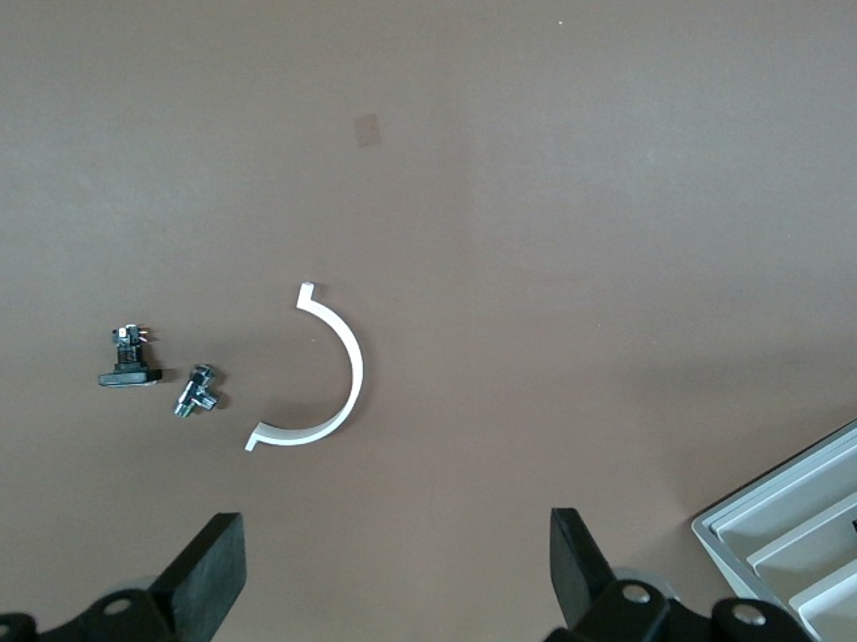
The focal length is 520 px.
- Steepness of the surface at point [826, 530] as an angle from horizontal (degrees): 22°
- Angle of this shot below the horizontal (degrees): 80°
